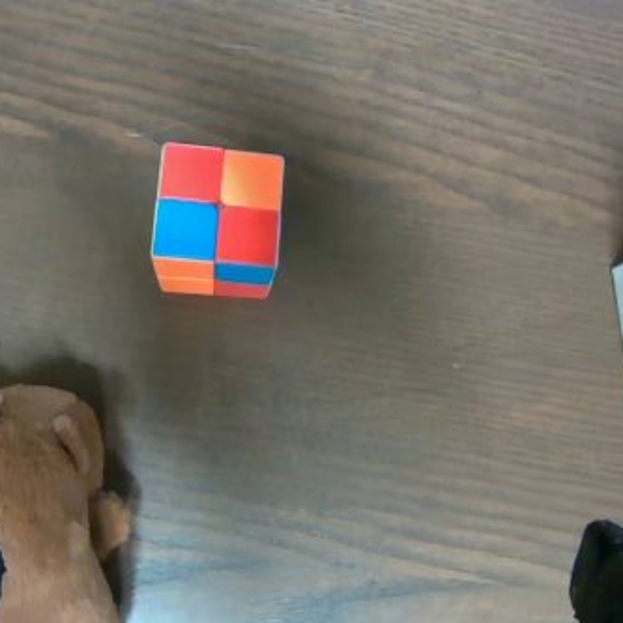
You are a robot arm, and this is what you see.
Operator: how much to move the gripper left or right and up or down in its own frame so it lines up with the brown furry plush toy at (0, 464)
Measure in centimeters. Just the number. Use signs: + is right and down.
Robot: (-8.7, 4.8)
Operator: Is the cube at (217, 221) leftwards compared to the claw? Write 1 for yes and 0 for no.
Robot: 1
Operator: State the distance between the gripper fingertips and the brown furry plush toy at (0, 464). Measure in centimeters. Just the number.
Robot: 12.9
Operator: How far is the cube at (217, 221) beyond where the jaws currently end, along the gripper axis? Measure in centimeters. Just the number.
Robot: 16.5
